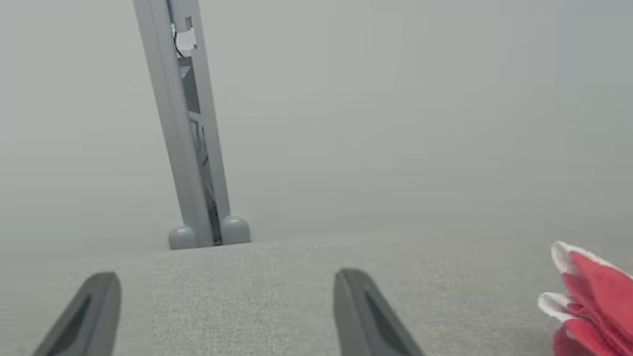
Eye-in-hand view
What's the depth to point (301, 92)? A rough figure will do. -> Around 68cm.
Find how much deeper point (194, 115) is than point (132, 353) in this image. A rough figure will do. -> Around 38cm.
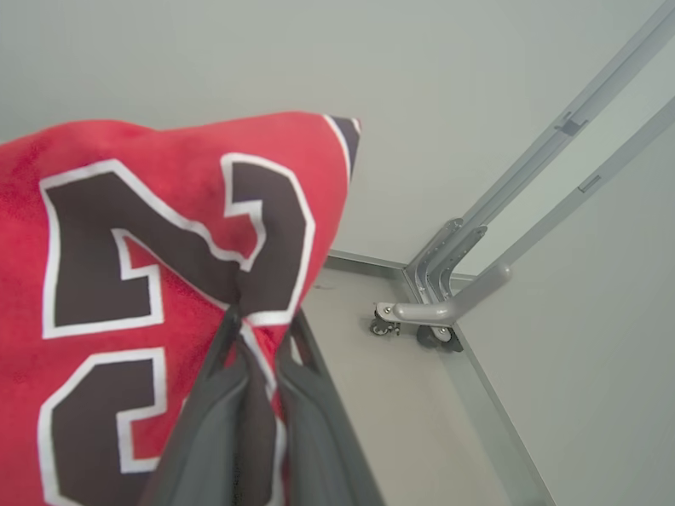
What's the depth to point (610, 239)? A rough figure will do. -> Around 69cm.
